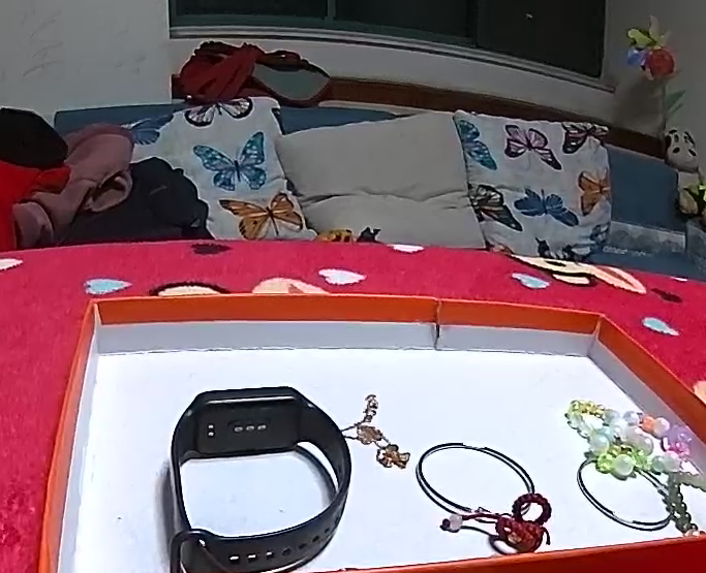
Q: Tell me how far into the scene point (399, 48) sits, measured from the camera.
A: Roughly 102.5 in.
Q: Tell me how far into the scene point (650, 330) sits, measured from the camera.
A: Roughly 18.2 in.
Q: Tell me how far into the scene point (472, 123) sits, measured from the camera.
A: Roughly 78.7 in.
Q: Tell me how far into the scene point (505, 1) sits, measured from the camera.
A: Roughly 111.0 in.
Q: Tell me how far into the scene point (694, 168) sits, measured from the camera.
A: Roughly 92.6 in.
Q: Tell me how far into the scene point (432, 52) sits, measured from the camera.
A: Roughly 104.3 in.
